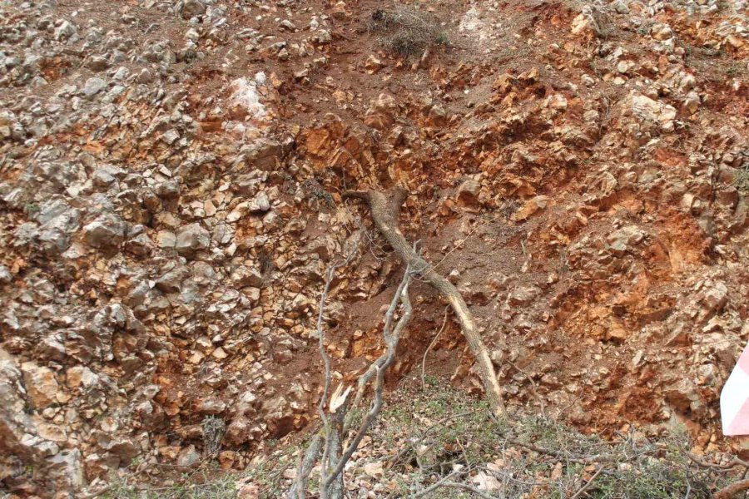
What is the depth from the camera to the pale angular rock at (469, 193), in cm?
557.8
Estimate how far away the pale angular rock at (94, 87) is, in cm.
545.7
